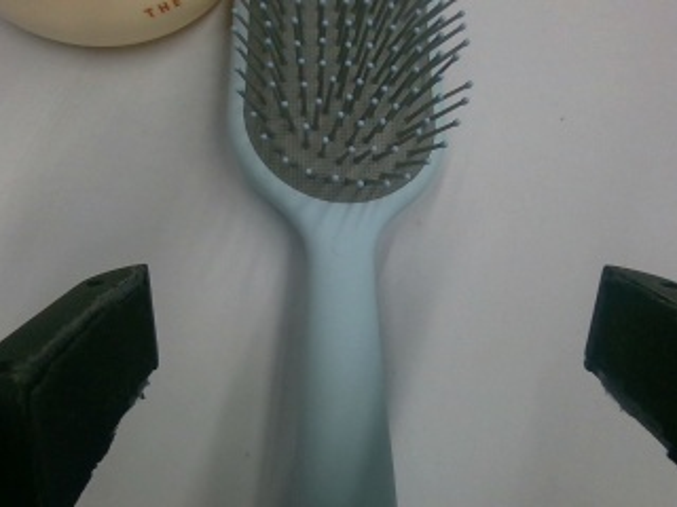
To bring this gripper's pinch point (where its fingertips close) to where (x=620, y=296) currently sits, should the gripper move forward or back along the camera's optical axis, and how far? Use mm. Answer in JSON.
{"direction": "back", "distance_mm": 31}

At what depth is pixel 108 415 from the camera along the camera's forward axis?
0.239ft

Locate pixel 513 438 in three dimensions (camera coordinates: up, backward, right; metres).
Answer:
(-0.060, -0.149, 0.056)

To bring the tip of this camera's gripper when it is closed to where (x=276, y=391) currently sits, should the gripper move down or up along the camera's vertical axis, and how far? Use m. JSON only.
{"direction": "down", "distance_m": 0.036}

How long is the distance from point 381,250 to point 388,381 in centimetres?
4.4

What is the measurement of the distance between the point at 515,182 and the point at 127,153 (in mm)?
139

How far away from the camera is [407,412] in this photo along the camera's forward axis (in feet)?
0.483

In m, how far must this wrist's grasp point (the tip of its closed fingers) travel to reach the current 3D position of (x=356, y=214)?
0.033

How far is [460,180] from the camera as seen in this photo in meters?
0.168

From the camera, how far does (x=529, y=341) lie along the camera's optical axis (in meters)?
0.157

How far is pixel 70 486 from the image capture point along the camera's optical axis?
6.4 cm

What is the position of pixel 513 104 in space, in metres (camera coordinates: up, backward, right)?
(0.057, -0.177, 0.067)

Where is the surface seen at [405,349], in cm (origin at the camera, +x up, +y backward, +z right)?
(-3.2, -15.2, 2.2)

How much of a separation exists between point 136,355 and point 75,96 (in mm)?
122

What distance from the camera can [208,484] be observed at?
0.136m

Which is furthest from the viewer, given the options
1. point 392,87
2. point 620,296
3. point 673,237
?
point 673,237

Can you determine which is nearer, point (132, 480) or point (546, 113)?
point (132, 480)

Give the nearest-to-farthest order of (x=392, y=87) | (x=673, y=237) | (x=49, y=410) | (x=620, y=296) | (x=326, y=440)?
(x=49, y=410) → (x=620, y=296) → (x=326, y=440) → (x=392, y=87) → (x=673, y=237)

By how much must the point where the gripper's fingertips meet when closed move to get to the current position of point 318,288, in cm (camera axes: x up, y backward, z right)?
(-0.3, -2.1, -1.3)

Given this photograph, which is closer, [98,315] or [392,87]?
[98,315]

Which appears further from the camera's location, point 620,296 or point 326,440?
point 326,440

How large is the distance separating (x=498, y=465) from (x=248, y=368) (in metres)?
0.085

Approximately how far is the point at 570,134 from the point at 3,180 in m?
0.204

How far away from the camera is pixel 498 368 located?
0.504 ft

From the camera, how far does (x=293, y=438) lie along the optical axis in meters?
0.142

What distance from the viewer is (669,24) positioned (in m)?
0.194

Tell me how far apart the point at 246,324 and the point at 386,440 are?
0.056 metres
